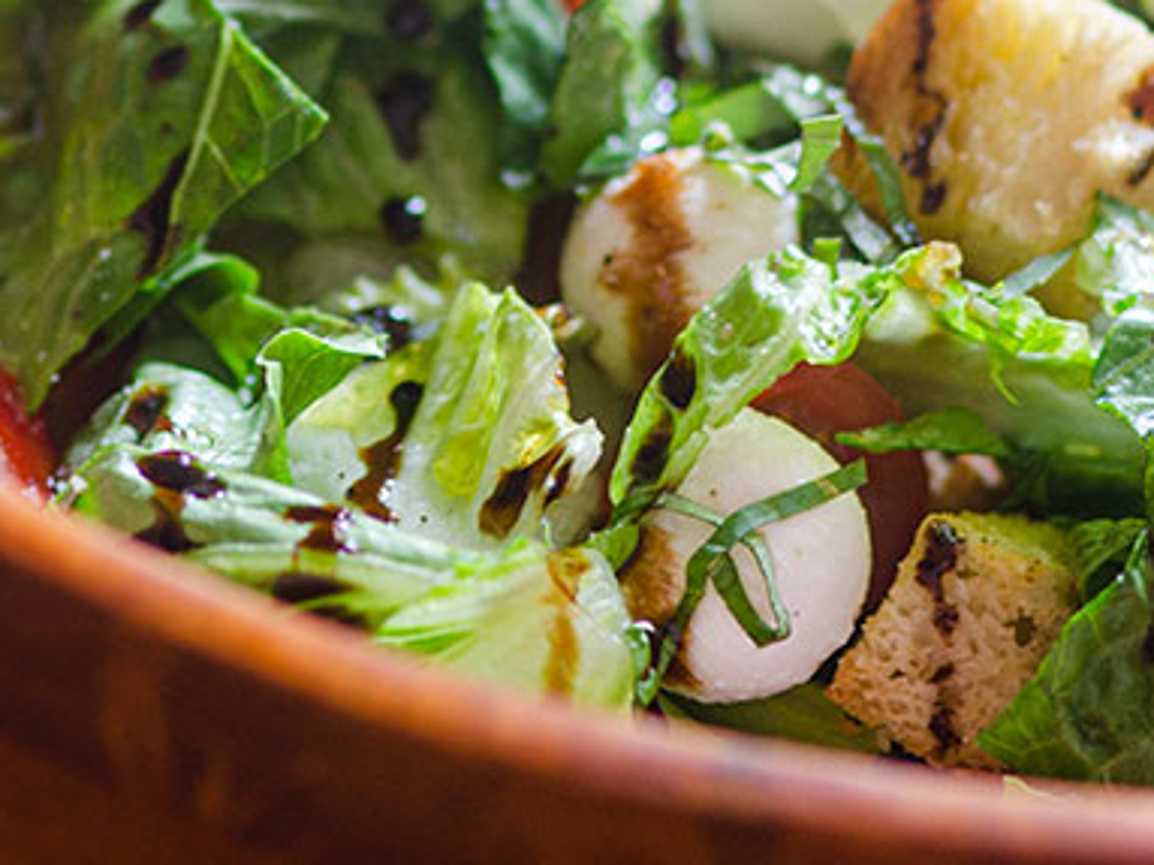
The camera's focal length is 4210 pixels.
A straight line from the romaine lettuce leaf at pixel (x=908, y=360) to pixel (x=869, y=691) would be 25 mm long.
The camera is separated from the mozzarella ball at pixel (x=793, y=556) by 286 mm.
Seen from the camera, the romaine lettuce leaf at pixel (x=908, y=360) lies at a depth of 299 mm.
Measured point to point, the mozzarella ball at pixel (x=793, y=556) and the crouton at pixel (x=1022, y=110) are 40 mm apart.
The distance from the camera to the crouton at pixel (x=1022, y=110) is 306 mm.
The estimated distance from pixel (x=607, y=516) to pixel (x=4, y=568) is 64 mm.
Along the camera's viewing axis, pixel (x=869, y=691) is 287 mm out.
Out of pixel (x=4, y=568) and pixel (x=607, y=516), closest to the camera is pixel (x=4, y=568).
